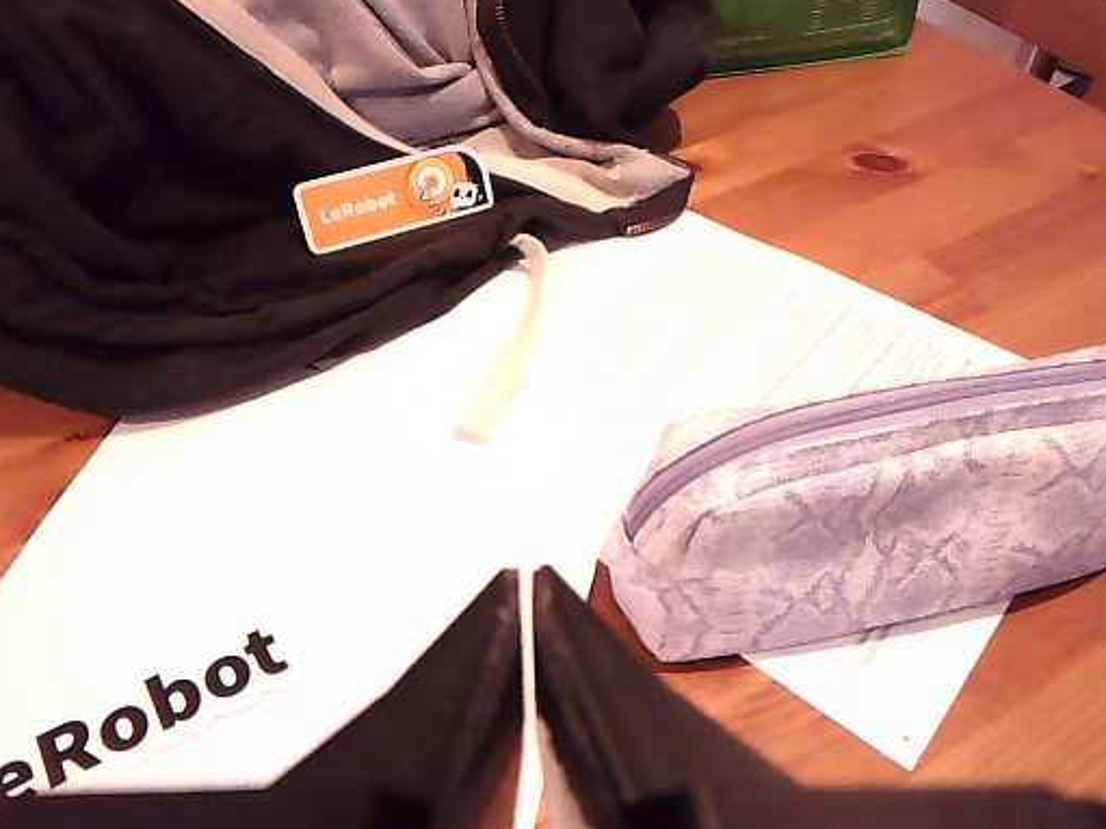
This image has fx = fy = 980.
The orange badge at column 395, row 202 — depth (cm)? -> around 49.6 centimetres
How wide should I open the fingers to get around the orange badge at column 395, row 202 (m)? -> around 0.037 metres
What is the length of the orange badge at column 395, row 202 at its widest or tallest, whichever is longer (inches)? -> around 4.0 inches
